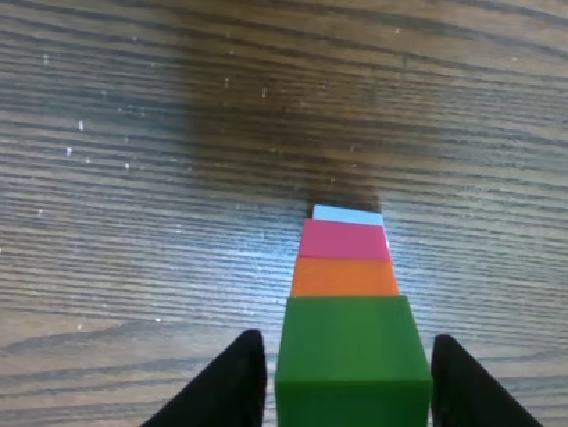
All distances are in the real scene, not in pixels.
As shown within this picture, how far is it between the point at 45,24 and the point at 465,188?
0.510 ft

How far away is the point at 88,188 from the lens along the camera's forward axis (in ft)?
0.586

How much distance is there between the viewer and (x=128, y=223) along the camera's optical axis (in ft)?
0.596

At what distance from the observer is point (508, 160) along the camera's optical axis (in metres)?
0.159

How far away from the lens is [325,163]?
0.167 meters

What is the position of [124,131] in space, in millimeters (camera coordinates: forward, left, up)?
(170, 56, 29)

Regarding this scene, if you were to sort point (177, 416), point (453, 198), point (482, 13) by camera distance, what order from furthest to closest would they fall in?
point (453, 198) > point (482, 13) > point (177, 416)

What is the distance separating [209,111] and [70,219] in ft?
0.225

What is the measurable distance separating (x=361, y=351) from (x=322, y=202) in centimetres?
9.5

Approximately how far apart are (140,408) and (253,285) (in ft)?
0.267

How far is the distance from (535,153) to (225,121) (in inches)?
4.47

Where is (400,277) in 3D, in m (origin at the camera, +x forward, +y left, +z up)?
(0.179, -0.047, -0.026)

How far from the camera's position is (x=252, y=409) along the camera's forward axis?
94 millimetres

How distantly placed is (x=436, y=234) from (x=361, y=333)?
9.7 centimetres

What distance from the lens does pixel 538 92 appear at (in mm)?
150

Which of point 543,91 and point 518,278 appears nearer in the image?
point 543,91

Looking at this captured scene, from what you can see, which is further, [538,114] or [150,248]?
[150,248]

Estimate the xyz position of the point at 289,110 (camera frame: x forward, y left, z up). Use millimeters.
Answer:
(162, -2, 36)

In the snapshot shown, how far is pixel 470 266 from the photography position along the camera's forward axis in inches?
6.88

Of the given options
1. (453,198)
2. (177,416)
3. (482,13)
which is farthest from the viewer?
(453,198)

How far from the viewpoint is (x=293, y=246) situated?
0.179 meters

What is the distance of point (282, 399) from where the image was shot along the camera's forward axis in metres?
0.077

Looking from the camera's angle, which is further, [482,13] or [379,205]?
[379,205]
